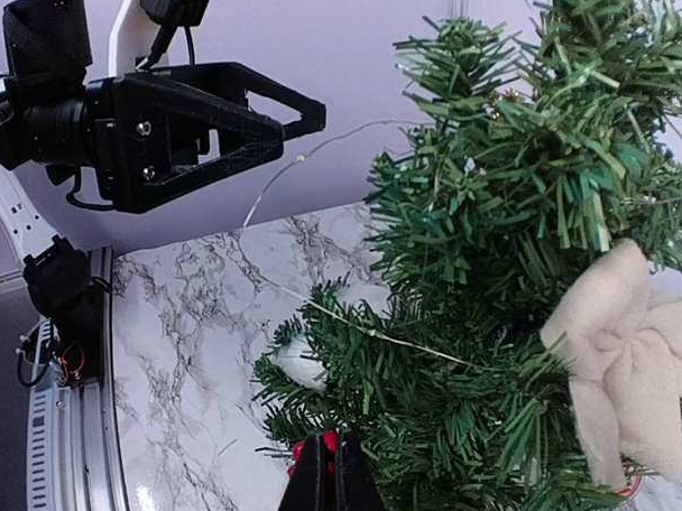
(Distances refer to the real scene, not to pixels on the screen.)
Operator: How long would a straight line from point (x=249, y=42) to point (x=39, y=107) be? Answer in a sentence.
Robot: The distance is about 0.459 metres.
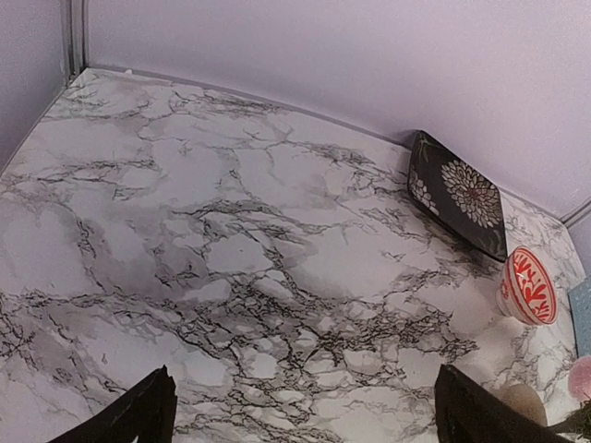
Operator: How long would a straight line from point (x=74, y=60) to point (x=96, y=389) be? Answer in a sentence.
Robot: The distance is about 0.438 metres.
